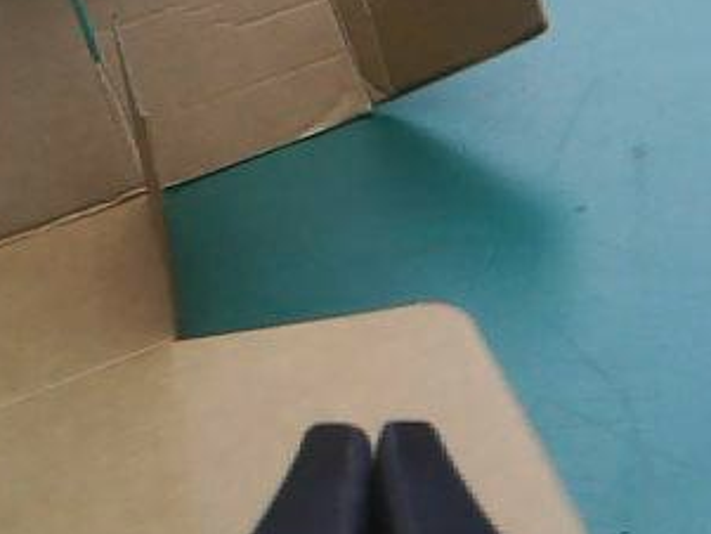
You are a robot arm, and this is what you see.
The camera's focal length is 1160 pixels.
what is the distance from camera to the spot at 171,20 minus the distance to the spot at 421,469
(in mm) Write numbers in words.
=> three hundred eighty-seven millimetres
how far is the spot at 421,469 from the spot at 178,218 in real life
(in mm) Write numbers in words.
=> three hundred sixty-two millimetres
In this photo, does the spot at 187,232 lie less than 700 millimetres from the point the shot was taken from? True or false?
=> true
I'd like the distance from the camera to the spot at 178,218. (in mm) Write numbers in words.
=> four hundred fifty-nine millimetres
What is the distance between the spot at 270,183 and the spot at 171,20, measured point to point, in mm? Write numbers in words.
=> eighty-nine millimetres
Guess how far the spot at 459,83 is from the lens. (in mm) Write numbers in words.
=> four hundred ninety-three millimetres
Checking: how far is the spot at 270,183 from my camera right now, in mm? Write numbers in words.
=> four hundred sixty-five millimetres
